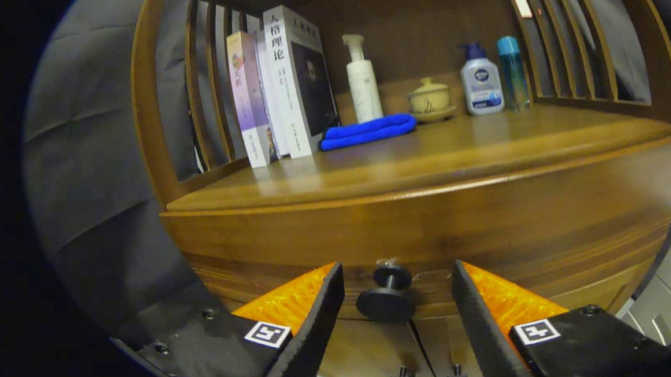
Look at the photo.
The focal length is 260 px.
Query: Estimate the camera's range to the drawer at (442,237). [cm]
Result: 15 cm or so.
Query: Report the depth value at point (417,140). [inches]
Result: Somewhere near 10 in.
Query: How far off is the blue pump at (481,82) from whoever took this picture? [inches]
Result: About 13 in from the camera.
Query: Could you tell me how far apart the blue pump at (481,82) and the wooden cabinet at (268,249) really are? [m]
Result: I get 0.39 m.
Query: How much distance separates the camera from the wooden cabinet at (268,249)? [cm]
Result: About 21 cm.
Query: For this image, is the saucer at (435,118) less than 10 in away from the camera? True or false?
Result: false
